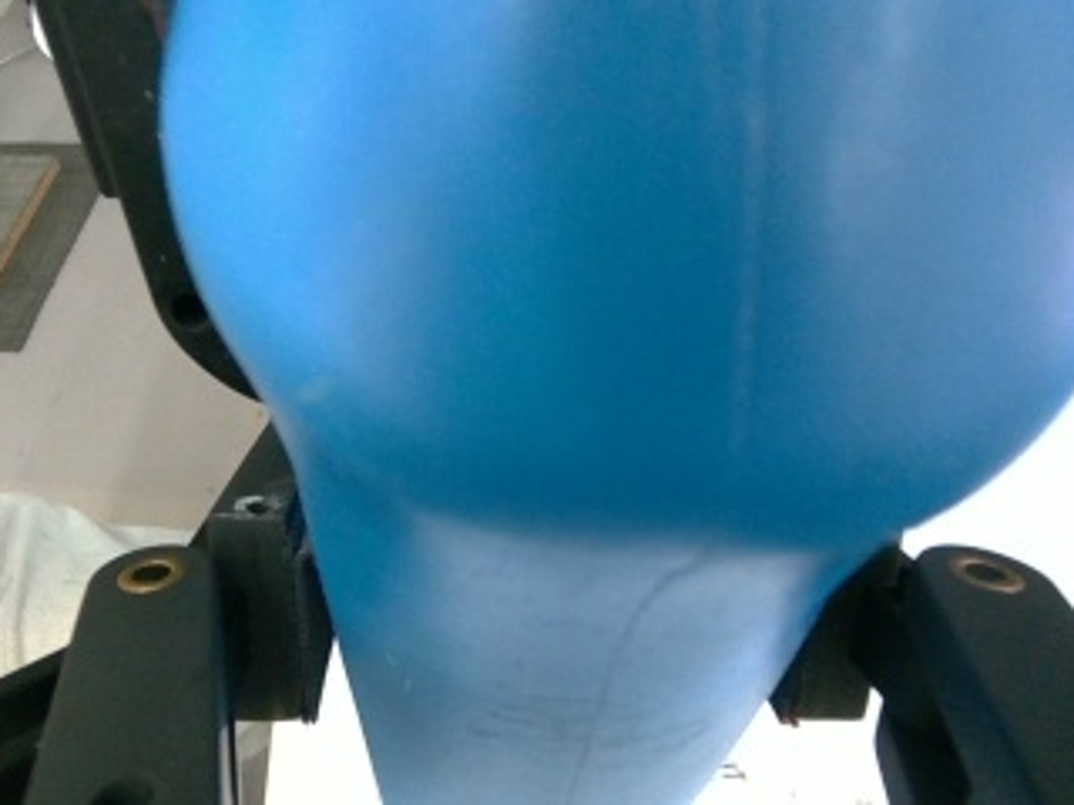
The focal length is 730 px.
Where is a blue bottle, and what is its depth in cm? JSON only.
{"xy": [662, 266], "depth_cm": 4.0}
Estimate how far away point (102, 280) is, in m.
1.362
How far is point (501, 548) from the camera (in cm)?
5.0
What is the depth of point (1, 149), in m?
1.604
